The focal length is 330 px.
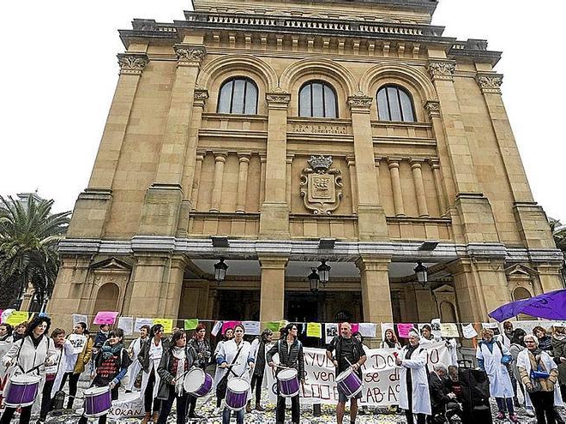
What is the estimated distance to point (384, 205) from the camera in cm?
1463

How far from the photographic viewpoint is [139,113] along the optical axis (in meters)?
15.9

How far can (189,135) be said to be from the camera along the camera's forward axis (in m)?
15.1

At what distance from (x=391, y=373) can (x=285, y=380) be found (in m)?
3.22

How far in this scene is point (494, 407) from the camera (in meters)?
8.66

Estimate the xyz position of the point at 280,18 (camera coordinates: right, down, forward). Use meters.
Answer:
(-0.08, -10.82, 18.29)

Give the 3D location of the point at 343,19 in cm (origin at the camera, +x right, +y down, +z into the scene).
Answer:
(403, -1275, 2146)

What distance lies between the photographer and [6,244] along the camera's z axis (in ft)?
60.1

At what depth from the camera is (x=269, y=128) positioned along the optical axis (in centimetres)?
1513

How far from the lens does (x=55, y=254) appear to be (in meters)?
19.6

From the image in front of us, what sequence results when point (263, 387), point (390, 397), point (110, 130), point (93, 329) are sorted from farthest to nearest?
point (110, 130) → point (93, 329) → point (263, 387) → point (390, 397)

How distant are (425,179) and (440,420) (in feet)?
36.6

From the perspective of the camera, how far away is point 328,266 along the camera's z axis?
12.5 m

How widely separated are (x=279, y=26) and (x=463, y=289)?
15742mm

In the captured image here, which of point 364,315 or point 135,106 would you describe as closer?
point 364,315

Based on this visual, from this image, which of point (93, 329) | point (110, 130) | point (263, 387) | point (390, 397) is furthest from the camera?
point (110, 130)

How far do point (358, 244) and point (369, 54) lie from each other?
35.5ft

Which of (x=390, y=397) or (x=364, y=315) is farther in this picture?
(x=364, y=315)

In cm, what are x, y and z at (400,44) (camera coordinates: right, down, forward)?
(633, -901, 1735)

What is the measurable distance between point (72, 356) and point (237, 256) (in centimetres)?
609

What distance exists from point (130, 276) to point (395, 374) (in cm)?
1001

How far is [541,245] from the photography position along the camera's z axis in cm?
1336
